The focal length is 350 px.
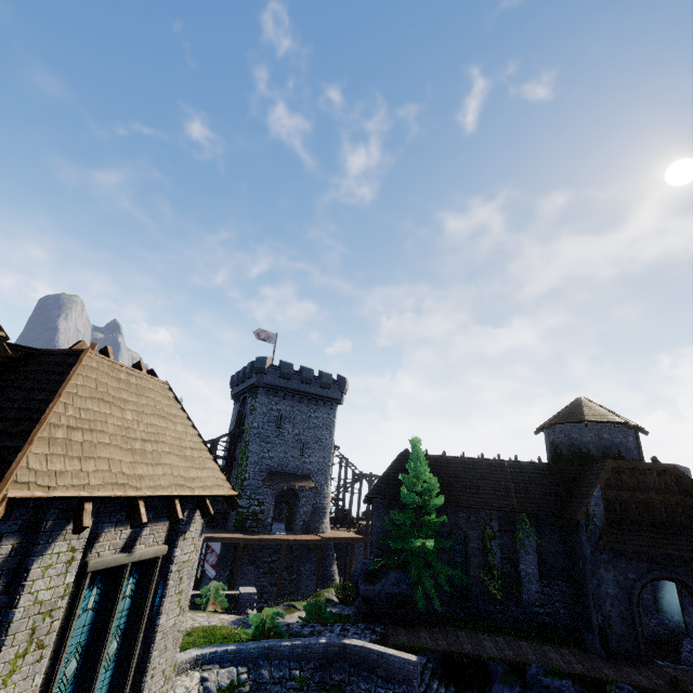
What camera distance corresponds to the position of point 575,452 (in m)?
23.1

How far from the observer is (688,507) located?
17.8 m

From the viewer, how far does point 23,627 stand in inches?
228

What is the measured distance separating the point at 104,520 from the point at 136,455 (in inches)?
56.4

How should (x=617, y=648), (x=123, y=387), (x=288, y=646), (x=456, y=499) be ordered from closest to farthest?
(x=123, y=387) → (x=288, y=646) → (x=617, y=648) → (x=456, y=499)

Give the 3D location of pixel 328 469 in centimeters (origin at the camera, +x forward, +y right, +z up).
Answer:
(3888, -200, -1379)

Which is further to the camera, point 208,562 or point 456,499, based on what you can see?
point 208,562

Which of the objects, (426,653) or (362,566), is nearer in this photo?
(426,653)

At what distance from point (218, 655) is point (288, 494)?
80.9ft

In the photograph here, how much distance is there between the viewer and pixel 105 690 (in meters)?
7.63

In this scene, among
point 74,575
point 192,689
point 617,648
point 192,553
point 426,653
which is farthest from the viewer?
point 617,648

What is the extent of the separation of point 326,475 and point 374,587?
20380mm

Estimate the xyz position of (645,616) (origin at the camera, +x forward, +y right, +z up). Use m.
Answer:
(22.42, 19.37, -17.48)

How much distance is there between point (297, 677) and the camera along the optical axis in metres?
12.9

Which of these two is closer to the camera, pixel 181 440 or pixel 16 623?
pixel 16 623

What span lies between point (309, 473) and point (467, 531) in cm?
1953

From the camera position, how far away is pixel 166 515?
920 centimetres

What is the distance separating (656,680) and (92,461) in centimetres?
2288

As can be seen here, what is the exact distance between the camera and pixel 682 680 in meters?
13.7

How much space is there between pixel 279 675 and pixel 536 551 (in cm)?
1610

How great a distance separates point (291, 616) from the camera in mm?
24031

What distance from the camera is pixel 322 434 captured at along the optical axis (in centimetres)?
3959

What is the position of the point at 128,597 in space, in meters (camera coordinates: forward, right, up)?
(8.20, -5.17, -5.93)
